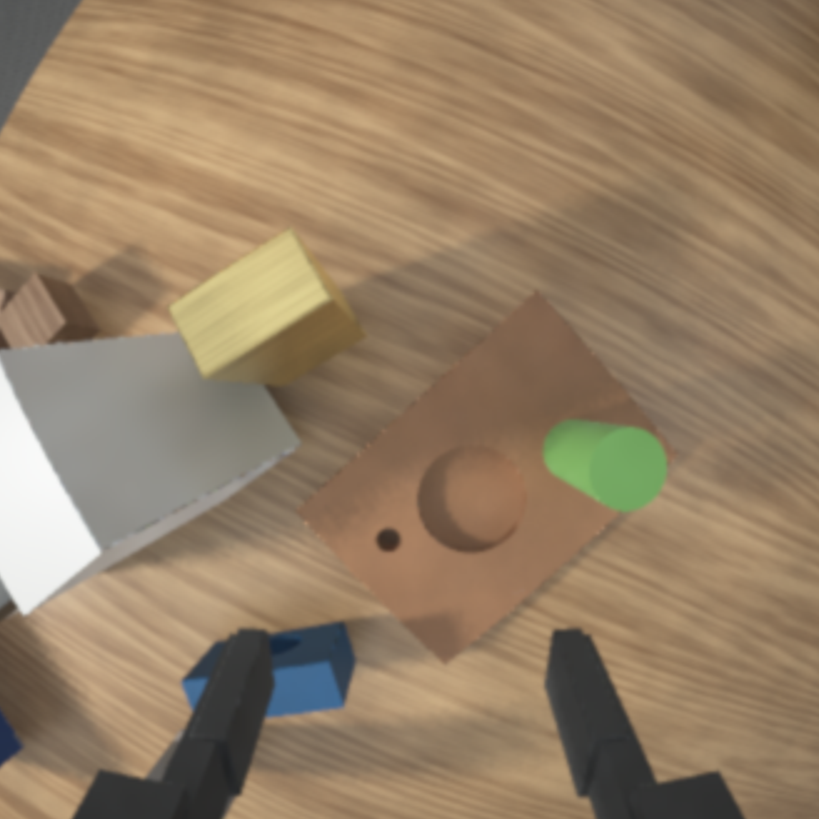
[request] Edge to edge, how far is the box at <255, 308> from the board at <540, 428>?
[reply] 3.3 centimeters
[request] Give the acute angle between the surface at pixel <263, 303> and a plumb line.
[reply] 90 degrees
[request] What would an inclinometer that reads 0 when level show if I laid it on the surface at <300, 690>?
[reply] 0 degrees
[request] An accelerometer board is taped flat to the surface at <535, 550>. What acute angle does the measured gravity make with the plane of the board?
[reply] 90 degrees
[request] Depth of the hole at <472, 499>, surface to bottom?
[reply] 0.8 centimeters
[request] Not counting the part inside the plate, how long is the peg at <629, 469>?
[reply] 6.6 centimeters
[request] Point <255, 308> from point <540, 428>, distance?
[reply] 12.8 centimeters
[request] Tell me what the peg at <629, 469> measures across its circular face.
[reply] 2.5 centimeters
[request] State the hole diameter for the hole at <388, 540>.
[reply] 1.0 centimeters
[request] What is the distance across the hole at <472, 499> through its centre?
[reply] 4.4 centimeters
